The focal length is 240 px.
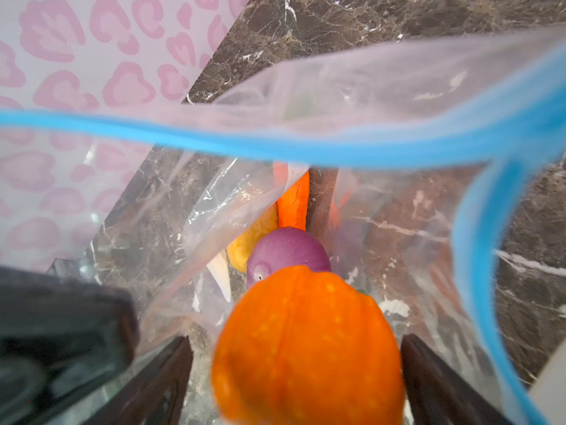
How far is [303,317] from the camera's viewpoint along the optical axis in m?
0.08

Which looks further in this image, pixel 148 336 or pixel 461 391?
pixel 148 336

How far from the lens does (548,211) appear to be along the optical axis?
18.2cm

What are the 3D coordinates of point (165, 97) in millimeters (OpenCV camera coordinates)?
(-249, -229, 517)

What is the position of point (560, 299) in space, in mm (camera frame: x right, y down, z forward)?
(204, 60, 165)

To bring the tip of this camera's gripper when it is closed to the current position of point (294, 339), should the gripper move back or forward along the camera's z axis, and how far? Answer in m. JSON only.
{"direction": "back", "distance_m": 0.021}

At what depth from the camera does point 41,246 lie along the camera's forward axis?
1.598 feet

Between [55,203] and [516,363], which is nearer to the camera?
[516,363]

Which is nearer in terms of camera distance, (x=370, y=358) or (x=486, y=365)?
(x=370, y=358)

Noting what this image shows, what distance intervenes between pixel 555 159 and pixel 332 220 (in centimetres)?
19.5

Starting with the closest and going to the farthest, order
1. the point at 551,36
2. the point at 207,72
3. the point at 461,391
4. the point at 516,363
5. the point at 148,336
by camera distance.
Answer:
the point at 461,391
the point at 516,363
the point at 551,36
the point at 148,336
the point at 207,72

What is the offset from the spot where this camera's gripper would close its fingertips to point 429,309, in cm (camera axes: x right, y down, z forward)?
(12.4, 2.8, 10.6)

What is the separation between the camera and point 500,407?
0.534 feet

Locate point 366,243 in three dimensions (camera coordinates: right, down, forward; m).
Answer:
(0.086, 0.029, 0.240)

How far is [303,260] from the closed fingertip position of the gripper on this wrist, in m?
0.09

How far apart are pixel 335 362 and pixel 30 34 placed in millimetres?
559

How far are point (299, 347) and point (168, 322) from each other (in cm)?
31.6

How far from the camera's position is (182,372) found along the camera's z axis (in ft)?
0.29

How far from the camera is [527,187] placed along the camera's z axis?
193 millimetres

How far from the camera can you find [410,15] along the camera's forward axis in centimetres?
29.6

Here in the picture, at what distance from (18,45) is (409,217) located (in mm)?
570

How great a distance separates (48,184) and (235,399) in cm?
56.8

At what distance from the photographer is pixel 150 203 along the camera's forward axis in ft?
1.39

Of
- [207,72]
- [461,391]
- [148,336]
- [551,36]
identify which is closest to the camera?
[461,391]

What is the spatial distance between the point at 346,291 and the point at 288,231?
0.366ft

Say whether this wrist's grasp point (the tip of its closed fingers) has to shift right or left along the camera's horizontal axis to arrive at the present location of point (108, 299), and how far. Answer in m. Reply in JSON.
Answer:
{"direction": "left", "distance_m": 0.039}

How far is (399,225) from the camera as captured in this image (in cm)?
23.1
